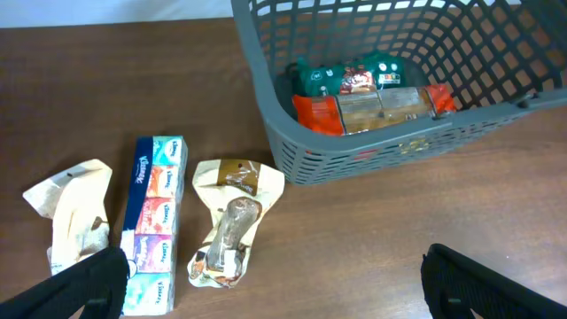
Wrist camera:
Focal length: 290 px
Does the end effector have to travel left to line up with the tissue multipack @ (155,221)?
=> yes
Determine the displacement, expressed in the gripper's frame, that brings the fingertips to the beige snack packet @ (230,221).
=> left 8.3cm, then down 21.1cm, then forward 28.8cm
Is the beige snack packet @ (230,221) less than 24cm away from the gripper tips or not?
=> no
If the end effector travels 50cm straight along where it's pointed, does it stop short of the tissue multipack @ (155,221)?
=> no
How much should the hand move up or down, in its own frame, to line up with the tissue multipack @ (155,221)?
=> down 19.6cm
